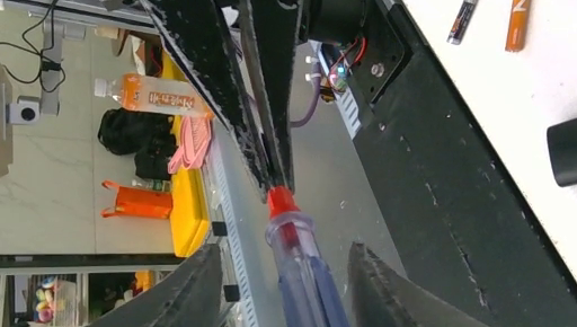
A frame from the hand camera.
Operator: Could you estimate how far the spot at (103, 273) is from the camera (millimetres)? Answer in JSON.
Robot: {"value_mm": 2712}
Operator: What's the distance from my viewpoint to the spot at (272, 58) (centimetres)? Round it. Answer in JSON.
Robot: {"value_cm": 15}
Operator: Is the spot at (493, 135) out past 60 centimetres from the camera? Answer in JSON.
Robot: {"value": false}
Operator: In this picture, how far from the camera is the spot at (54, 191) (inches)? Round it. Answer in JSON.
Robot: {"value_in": 107}
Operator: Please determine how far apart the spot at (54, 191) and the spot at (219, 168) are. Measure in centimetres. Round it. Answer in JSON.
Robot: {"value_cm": 215}
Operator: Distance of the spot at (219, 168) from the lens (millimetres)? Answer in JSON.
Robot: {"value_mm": 909}
